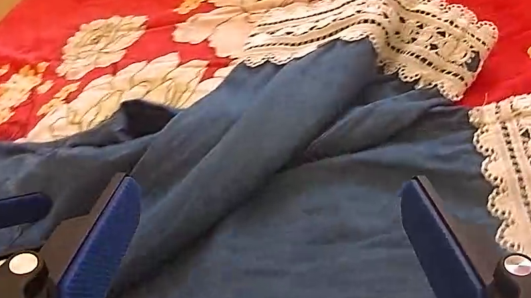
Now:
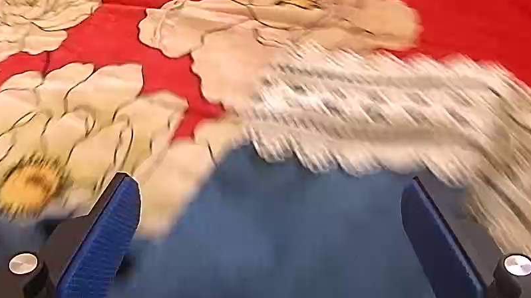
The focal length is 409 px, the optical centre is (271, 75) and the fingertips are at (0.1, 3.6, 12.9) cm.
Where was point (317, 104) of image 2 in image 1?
[282, 34]
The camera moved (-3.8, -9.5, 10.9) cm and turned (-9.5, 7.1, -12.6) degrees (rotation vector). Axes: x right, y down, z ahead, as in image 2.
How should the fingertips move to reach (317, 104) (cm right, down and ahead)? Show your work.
Match in image 1: (282, 34)
Lens distortion: small
With the camera's turn undone = (282, 34) rotated by (9.5, -7.1, 12.6) degrees = (248, -38)
Disparity in y = -38 - 104 = -142 px
Pixels from centre = -38 - 75 = -113 px
Depth = (focal length × move down - pixels from centre × move ahead) / disparity = (409 × (-9.5) - (-113) × 10.9) / (-142) = (-3885.5 - (-1231.7)) / (-142) = -2653.8 / (-142) = 18.7 cm
Right of the camera = (x - centre x) × depth / focal length = (317 - 271) × 18.7 / 409 = 2.1 cm
Down from the camera = (y - centre y) × depth / focal length = (104 - 75) × 18.7 / 409 = 1.3 cm
From the fingertips = (right, down, depth) - fingertips = (2.1, 1.3, 18.7) - (0.1, 3.6, 12.9) = (2.0, -2.3, 5.8) cm
Between the fingers? no
